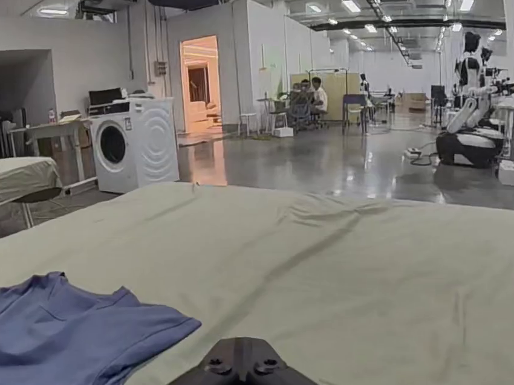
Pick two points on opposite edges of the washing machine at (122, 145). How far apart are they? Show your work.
True size: about 79.8 cm
Opposite edges: (92, 150), (175, 137)
Size in pixels = sqrt((175 - 92)^2 + (150 - 137)^2) = 84 px
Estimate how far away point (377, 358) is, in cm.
36.1
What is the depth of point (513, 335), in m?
0.346
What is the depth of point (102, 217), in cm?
95.7
